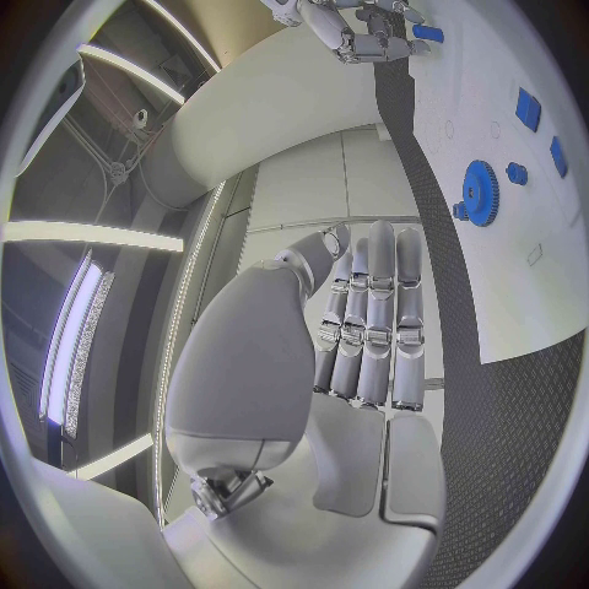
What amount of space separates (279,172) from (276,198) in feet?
0.92

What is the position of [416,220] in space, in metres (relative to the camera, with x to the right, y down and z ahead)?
(0.787, -0.403, 0.897)

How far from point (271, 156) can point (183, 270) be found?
49.56 inches

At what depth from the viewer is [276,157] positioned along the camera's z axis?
146.6 cm

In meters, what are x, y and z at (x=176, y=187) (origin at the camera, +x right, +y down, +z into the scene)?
(-1.211, -0.873, 1.274)

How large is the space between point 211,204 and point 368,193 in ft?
5.38

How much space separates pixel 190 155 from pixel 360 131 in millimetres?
1531

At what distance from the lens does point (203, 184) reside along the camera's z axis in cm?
139.3

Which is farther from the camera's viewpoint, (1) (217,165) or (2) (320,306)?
(1) (217,165)

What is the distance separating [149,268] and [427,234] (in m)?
1.91

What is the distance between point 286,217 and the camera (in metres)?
1.20

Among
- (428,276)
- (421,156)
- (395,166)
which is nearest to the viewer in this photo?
(421,156)

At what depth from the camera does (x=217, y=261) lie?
5.620 feet

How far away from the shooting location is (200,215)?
151.4 cm

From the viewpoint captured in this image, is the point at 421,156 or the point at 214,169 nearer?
the point at 421,156

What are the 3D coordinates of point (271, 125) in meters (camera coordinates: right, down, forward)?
(-0.198, -1.053, 1.026)

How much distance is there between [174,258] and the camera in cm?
134.8

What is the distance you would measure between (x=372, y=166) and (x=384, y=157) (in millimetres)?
144

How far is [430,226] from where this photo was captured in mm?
264

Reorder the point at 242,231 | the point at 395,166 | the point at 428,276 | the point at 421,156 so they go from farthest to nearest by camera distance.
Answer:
the point at 242,231
the point at 395,166
the point at 428,276
the point at 421,156

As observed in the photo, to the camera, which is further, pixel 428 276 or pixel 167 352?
pixel 167 352

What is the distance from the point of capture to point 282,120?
3.282ft

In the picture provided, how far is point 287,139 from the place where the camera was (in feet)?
3.80
